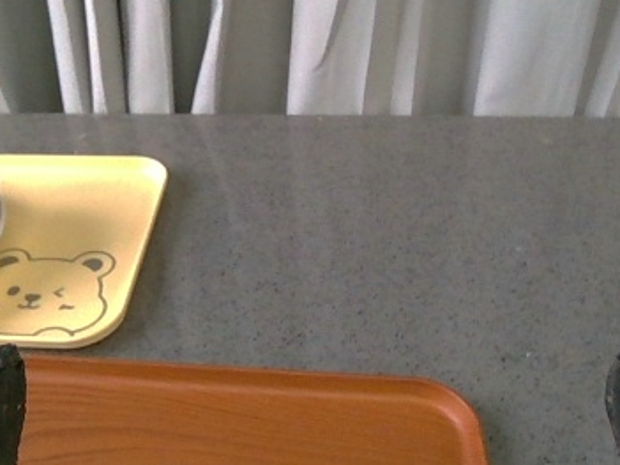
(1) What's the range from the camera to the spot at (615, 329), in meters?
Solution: 0.464 meters
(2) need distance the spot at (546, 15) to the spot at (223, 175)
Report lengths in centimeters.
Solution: 32.0 centimeters
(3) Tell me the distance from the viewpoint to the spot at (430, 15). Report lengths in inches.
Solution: 25.7 inches
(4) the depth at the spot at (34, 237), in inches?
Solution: 20.7 inches
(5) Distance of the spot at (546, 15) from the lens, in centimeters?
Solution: 63.2 centimeters
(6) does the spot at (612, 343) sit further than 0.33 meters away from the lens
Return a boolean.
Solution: true
